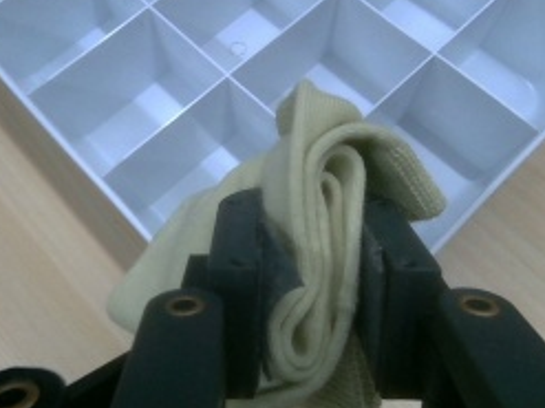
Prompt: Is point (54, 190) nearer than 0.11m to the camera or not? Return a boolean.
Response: false

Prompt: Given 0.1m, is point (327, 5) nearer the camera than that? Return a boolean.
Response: false

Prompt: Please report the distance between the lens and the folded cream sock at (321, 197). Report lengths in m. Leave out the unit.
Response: 0.087

